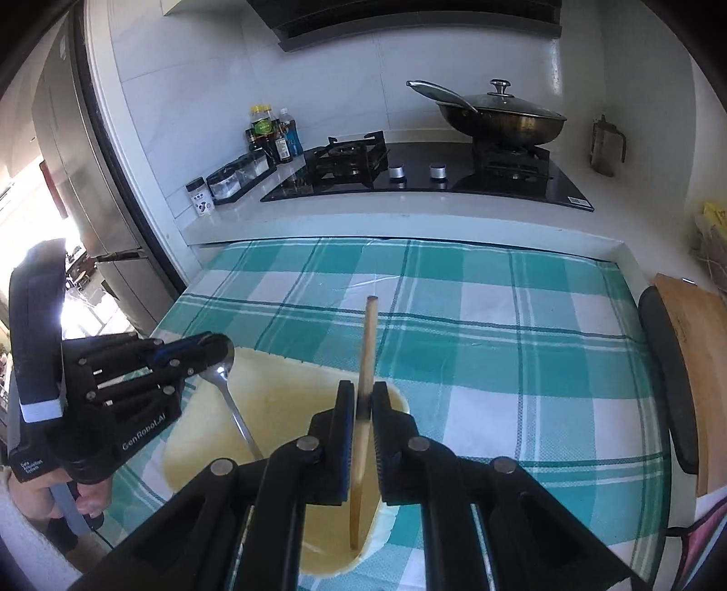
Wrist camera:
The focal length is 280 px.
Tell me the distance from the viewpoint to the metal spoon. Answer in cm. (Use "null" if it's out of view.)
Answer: 18
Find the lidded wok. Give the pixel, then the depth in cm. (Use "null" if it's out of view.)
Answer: column 499, row 114, 39 cm
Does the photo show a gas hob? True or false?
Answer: True
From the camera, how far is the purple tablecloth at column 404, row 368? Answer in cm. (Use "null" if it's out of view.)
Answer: null
